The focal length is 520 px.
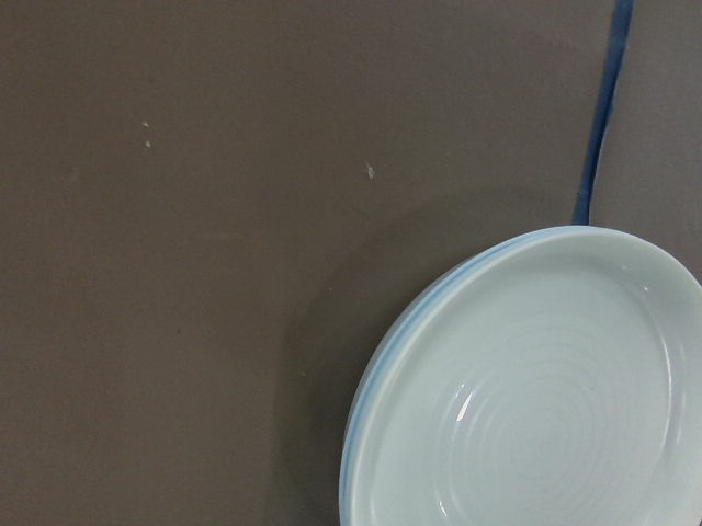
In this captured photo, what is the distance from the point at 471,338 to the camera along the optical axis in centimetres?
20.1

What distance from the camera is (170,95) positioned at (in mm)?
160

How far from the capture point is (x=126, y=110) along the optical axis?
157 mm

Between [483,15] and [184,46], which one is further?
[483,15]

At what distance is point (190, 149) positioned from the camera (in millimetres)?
165

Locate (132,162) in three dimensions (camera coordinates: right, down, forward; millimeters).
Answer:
(-68, -34, 160)

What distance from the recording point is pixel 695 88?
0.776 feet

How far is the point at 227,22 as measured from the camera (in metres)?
0.162

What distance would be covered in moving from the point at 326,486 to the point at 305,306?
7.3cm

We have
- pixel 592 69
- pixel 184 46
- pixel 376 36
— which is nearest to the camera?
pixel 184 46

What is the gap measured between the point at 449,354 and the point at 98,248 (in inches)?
5.05

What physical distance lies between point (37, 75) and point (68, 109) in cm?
1.2

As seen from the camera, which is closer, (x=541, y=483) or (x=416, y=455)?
(x=416, y=455)

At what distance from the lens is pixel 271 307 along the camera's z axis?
0.600 feet

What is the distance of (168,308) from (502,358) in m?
0.129

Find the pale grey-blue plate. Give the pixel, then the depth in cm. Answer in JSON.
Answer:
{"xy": [364, 422], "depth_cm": 18.1}

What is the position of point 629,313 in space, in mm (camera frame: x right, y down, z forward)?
(122, 18, 227)

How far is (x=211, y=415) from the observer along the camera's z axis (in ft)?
0.595
